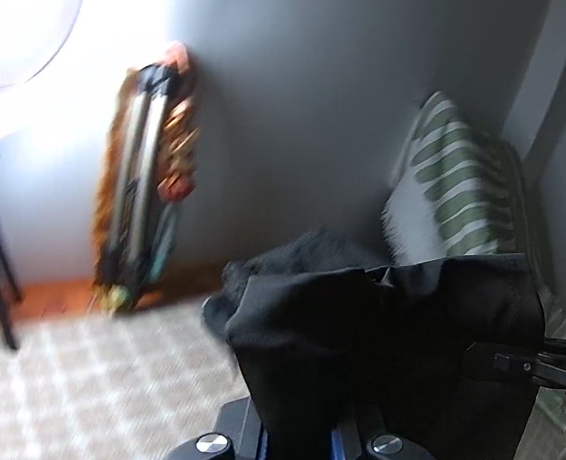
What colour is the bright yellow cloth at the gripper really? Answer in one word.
Black
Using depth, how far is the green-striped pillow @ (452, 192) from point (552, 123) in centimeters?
73.6
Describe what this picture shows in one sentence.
A gripper is at a piece of black cloth over a bed with a plaid cover, with a green and white striped pillow against the wall behind.
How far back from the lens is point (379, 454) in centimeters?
6.7
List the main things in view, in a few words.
Black cloth, striped pillow, plaid bed cover, gripper, wall, blurry stick-like items
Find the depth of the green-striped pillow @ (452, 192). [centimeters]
69.6
